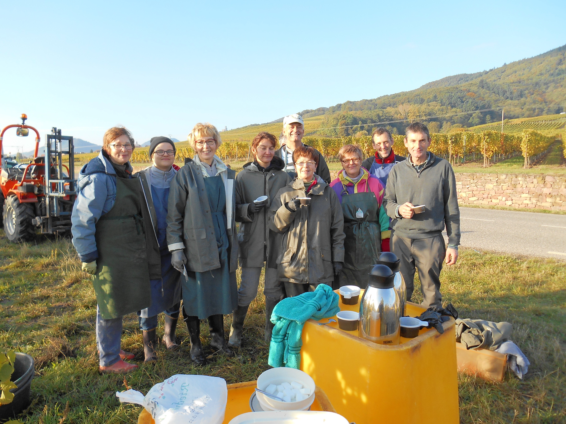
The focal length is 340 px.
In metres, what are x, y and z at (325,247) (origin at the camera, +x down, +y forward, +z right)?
(0.30, 2.84, 0.36)

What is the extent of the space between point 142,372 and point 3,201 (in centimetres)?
859

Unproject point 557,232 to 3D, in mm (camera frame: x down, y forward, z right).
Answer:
(527, 8523, 6891)

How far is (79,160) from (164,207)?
56681 mm

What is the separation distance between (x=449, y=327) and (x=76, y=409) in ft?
8.07

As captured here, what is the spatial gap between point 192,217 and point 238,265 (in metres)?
1.01

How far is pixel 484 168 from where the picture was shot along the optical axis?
25.5 metres

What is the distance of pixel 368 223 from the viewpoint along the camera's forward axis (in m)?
3.11

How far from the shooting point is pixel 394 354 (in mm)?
1376

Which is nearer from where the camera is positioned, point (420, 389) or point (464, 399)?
point (420, 389)

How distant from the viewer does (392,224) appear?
3.52 metres

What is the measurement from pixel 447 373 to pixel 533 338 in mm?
2194

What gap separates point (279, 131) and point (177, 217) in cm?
6371

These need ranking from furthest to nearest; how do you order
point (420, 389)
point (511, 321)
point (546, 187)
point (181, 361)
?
point (546, 187), point (511, 321), point (181, 361), point (420, 389)

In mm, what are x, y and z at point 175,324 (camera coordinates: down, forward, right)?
(1087, 3287, -1036)

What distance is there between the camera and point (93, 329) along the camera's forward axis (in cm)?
367

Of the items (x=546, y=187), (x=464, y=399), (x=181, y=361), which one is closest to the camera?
(x=464, y=399)

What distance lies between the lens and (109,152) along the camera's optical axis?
2.68 metres

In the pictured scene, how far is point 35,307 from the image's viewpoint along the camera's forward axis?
13.9ft

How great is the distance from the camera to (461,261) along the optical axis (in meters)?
5.59

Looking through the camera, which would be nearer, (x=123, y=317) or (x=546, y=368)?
(x=546, y=368)

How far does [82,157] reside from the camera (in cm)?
6009
